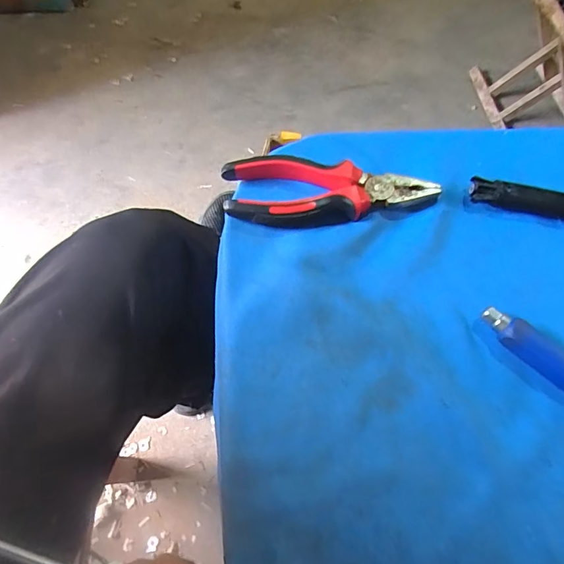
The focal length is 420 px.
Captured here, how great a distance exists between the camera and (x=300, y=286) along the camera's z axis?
0.288 meters

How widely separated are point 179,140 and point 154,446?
0.795 metres

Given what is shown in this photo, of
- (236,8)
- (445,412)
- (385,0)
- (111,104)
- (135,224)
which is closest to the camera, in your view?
(445,412)

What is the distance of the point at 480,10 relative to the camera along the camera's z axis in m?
1.291

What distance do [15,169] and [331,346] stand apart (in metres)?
1.150

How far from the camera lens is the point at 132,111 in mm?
1196

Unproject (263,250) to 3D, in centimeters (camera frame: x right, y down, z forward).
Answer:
(-1.4, -2.3, 30.6)

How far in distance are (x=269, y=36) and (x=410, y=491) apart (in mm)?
1400

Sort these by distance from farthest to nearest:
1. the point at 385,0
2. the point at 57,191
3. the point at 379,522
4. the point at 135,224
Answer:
the point at 385,0
the point at 57,191
the point at 135,224
the point at 379,522

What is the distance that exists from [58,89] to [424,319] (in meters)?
1.351

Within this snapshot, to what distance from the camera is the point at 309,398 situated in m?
0.262

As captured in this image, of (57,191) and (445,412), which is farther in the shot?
(57,191)

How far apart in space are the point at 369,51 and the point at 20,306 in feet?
4.408

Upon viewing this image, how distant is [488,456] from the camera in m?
0.251

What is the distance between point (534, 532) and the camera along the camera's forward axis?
0.235 meters

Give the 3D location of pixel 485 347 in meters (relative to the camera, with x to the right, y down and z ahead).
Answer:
(0.138, 0.044, 0.283)

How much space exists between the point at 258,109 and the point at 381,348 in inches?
43.86

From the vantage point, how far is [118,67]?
48.59 inches

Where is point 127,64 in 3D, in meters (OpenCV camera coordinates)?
(-0.456, -0.640, 1.237)

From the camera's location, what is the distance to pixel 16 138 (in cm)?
113.7

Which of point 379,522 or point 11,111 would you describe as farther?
point 11,111

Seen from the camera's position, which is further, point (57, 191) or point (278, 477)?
point (57, 191)

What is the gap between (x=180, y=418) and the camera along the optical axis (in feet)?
2.778
